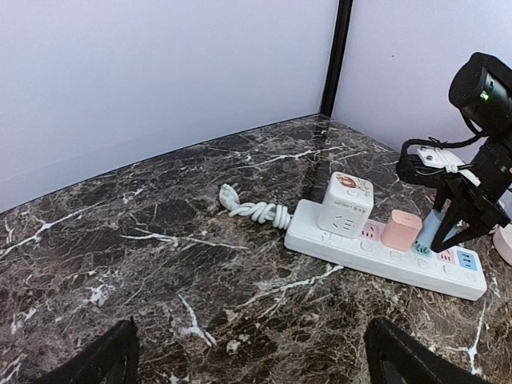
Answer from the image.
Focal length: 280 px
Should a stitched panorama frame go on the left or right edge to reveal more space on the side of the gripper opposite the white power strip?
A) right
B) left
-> B
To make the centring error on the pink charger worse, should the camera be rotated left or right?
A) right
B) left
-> B
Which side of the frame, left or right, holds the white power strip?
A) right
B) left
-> A
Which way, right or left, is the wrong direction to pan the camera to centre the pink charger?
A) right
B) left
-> B
